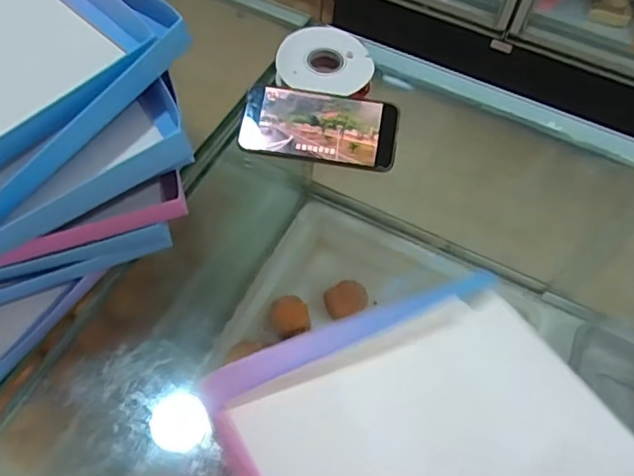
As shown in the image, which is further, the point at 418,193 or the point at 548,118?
the point at 418,193

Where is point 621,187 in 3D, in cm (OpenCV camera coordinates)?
(87.9, -14.5, 159.3)

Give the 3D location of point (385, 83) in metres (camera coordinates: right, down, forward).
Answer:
(0.244, -0.545, 1.947)

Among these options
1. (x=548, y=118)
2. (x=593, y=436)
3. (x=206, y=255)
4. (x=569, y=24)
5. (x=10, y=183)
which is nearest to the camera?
(x=10, y=183)

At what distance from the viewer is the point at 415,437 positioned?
1.317ft

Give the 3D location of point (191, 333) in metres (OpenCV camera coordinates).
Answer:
(-0.183, 0.139, 0.801)

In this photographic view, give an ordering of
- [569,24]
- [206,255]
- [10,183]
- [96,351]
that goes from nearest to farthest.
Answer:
[10,183] → [96,351] → [206,255] → [569,24]

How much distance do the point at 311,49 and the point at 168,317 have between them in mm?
418

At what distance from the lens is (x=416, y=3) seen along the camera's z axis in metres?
1.825

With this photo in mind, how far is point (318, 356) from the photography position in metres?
0.419

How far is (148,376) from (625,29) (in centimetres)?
167.1

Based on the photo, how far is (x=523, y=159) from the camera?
1803mm

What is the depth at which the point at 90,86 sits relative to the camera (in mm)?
371

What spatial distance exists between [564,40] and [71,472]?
171.8cm

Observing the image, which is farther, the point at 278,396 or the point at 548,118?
the point at 548,118

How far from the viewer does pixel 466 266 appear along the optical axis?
904 mm

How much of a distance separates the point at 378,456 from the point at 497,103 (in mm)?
429

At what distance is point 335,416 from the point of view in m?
0.409

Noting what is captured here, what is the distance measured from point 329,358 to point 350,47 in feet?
1.199

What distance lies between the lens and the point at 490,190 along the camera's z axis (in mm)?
1805

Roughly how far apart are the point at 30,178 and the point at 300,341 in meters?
0.221

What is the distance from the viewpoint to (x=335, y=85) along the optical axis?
594mm

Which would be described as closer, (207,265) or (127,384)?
(127,384)
